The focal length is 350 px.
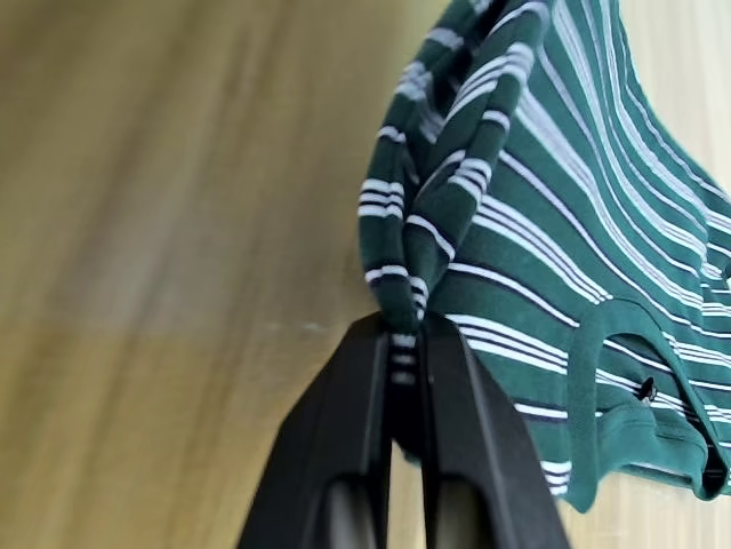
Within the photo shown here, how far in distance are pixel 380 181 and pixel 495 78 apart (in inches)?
1.93

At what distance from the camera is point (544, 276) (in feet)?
0.473

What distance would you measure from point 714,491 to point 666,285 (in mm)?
147

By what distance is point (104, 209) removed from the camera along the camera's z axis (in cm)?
10.4

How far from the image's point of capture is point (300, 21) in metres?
0.129

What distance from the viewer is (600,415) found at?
0.173 metres

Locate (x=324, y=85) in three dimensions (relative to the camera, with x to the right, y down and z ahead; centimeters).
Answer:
(-1.6, -7.8, 13.1)

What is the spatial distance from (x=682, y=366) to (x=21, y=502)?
32.0cm

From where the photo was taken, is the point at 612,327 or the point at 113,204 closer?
the point at 113,204

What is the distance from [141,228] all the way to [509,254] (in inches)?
4.90

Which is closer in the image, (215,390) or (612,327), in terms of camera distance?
(215,390)

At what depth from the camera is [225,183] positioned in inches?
4.48

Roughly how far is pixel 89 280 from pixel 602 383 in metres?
0.215

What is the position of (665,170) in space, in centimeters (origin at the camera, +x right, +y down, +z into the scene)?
(20.9, -8.6, 24.2)

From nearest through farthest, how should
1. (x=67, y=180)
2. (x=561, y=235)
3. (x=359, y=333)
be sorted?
(x=359, y=333) < (x=67, y=180) < (x=561, y=235)

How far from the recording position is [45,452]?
3.68 inches

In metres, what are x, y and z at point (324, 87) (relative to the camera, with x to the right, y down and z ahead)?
(-0.016, -0.077, 0.131)

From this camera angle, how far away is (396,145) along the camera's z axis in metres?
0.090

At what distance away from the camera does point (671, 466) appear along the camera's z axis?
0.200 m

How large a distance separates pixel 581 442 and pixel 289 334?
0.141 meters

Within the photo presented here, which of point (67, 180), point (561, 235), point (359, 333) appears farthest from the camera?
point (561, 235)

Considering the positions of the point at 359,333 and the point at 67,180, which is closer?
the point at 359,333

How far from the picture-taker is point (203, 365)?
0.106 m
